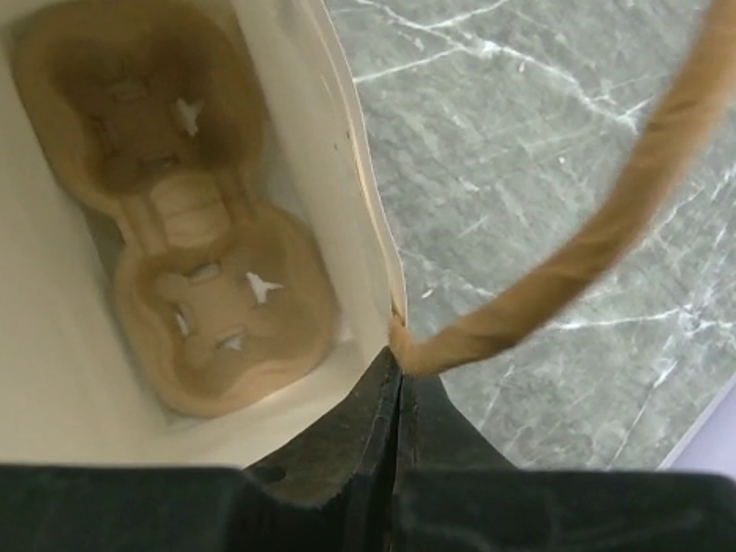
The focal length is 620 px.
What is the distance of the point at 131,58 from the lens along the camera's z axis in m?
0.320

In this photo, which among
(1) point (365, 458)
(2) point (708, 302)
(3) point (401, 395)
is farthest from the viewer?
(2) point (708, 302)

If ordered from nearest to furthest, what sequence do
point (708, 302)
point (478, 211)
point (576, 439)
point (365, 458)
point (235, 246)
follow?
1. point (365, 458)
2. point (235, 246)
3. point (478, 211)
4. point (576, 439)
5. point (708, 302)

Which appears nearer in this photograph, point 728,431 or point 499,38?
point 499,38

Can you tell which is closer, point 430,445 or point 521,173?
point 430,445

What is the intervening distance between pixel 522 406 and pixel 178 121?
314 millimetres

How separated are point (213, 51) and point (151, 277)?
11.8 centimetres

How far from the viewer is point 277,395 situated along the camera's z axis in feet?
1.090

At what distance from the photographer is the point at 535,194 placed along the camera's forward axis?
46.8 centimetres

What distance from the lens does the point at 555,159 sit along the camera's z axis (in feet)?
1.552

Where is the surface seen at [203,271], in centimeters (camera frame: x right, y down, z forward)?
(-8.5, -0.2, 33.3)

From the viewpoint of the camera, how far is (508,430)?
18.30 inches

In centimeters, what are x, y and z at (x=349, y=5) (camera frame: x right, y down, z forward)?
(-1.2, -18.2, 42.0)

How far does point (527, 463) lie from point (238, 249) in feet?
0.932

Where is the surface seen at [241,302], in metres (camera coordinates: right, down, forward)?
(-0.067, 0.014, 0.337)

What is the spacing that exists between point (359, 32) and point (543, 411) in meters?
0.311

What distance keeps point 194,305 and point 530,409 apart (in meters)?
0.272

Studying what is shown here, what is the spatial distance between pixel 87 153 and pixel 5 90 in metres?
0.042

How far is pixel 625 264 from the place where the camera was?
496mm

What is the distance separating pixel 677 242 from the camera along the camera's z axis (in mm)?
513

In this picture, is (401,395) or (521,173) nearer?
(401,395)

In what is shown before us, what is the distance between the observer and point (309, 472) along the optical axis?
0.077 meters

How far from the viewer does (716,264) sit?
52.8 cm
